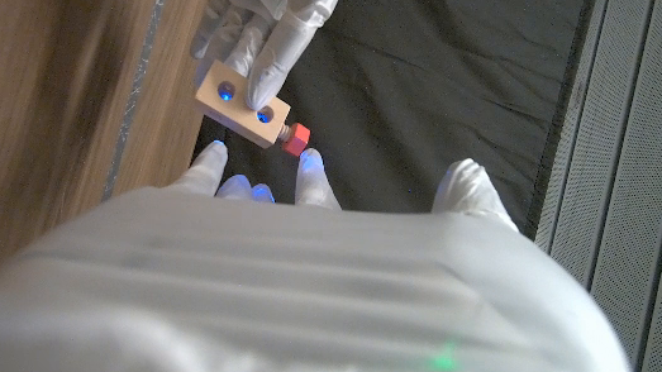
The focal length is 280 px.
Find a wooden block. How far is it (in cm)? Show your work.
Location: (231, 113)
Endpoints: (202, 81), (280, 128)
Apparent span = sqrt((280 - 202)^2 + (128 - 81)^2) = 91 px
Real span ≈ 5.9 cm
Depth = focal length * real span / apparent span = 280 * 5.9 / 91 = 18.2 cm
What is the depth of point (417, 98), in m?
0.653
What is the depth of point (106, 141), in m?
0.313
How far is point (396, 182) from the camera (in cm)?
64.4
